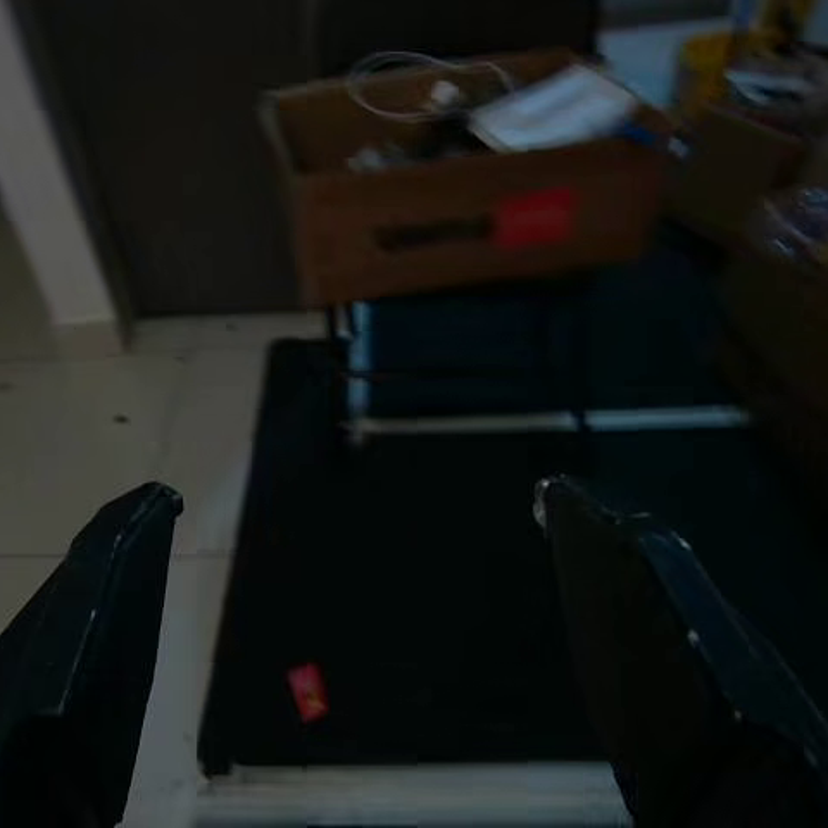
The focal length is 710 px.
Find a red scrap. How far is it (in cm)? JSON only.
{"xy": [309, 689], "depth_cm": 92.1}
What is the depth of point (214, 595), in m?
1.057
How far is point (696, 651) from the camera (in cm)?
7.0
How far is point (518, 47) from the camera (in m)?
1.029
